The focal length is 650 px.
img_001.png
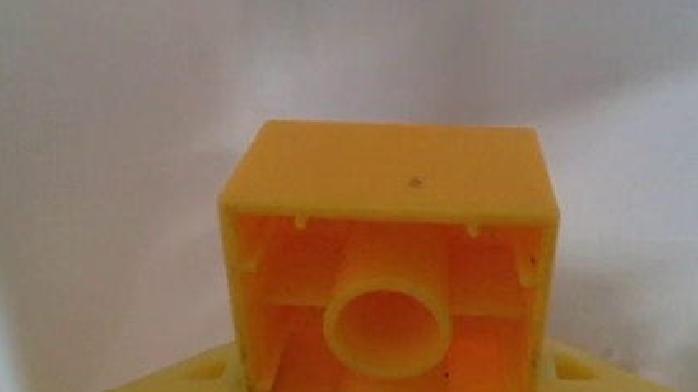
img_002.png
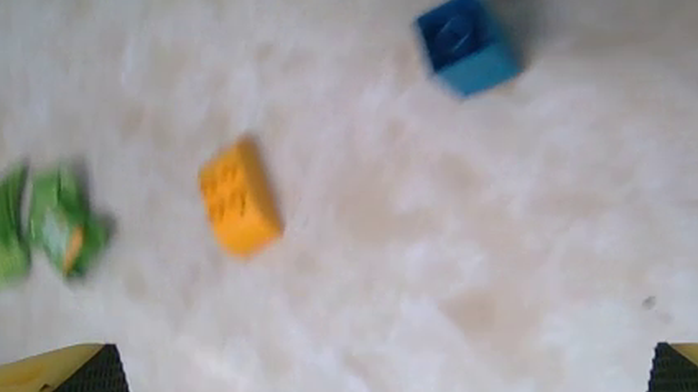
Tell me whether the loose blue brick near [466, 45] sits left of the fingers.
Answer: nope
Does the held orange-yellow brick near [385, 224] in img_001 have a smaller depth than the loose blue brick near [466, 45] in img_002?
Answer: yep
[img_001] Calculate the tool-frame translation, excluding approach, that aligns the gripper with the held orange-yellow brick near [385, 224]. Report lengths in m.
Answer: 0.001 left; 0.033 up
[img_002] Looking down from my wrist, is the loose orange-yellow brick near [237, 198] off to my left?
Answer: yep
